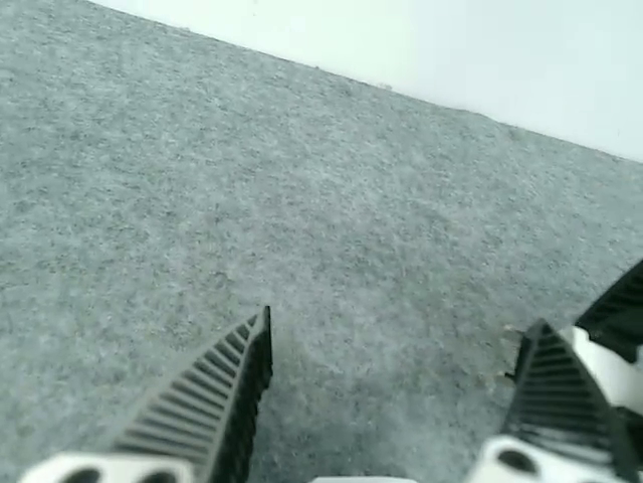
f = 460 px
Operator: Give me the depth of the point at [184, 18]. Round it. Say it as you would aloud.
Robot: twenty-nine centimetres
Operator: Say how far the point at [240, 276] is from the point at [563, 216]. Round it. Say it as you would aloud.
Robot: twenty-one centimetres
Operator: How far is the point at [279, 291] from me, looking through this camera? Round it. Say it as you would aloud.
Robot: twenty centimetres
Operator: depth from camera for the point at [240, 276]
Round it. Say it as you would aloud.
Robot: nineteen centimetres
